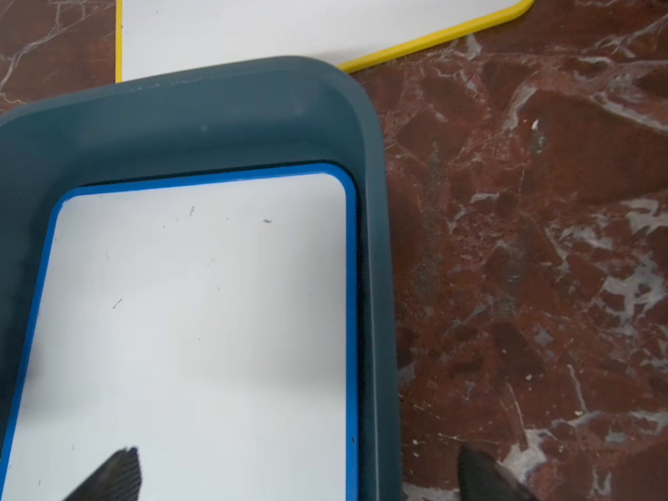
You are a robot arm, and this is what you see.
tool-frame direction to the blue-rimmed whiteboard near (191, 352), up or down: Down.
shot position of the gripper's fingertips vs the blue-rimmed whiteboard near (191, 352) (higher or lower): Lower.
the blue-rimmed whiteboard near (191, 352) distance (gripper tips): 125 millimetres.
